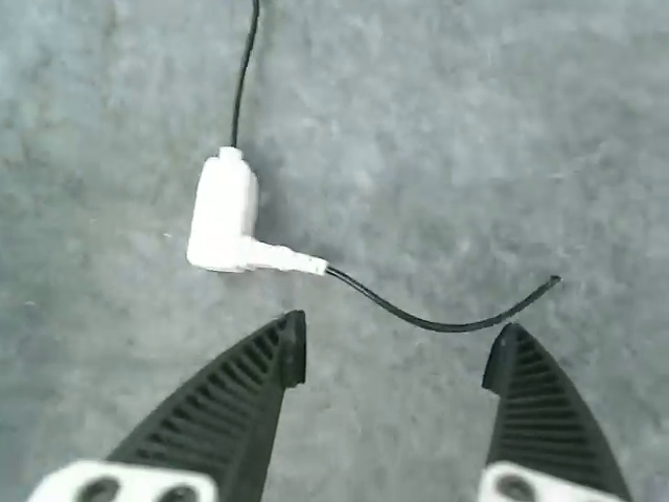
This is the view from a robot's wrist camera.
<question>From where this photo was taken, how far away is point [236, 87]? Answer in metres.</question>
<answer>about 0.243 meters</answer>
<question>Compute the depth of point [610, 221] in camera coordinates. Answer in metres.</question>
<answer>about 0.233 meters</answer>
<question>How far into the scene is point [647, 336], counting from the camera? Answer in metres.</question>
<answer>about 0.227 meters</answer>
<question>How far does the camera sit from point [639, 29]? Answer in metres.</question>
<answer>about 0.241 meters</answer>
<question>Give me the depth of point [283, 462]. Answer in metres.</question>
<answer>about 0.226 meters</answer>
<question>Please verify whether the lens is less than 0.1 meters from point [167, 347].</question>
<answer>no</answer>
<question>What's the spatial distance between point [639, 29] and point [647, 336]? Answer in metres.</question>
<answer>about 0.154 meters</answer>
